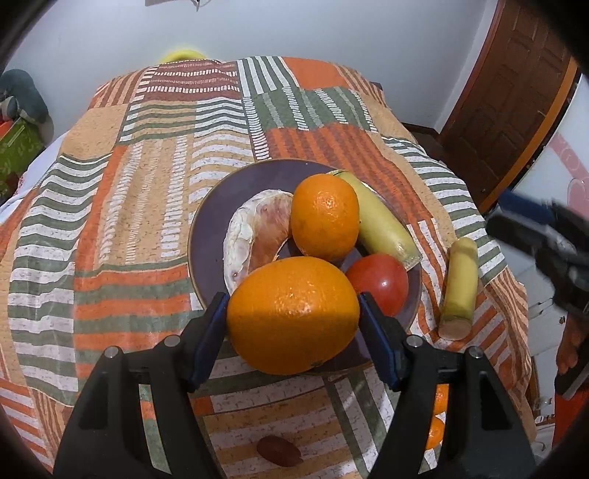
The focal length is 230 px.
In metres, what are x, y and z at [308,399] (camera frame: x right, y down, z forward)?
(0.008, 0.106, 0.121)

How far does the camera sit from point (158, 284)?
14.4 centimetres

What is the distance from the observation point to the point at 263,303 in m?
0.090

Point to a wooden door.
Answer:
(507,103)

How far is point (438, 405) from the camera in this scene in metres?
0.123

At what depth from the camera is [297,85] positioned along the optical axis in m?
0.346

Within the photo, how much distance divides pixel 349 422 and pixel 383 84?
1741mm

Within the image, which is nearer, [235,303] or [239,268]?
[235,303]

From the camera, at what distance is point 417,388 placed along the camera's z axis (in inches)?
1.90

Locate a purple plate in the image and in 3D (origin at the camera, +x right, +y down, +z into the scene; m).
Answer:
[210, 221], at (-0.064, -0.012, 0.160)

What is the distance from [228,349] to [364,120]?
375 millimetres

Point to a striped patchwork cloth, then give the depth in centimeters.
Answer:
[147,221], 17.2 centimeters

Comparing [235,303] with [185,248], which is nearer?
[235,303]

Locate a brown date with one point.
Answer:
[277,451]

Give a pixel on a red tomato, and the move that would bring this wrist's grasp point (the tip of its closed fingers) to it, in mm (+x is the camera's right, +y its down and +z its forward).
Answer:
(379,281), offset (53, -7, 4)

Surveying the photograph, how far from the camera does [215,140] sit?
0.797 ft

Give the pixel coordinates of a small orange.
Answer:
(436, 430)

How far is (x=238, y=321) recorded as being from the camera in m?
0.092

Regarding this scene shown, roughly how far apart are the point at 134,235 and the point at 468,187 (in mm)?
2174

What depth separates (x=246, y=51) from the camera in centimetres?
85.2

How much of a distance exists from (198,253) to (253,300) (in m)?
0.073

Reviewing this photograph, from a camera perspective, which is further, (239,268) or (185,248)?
(185,248)

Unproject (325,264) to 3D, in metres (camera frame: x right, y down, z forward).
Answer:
(0.014, 0.013, 0.105)
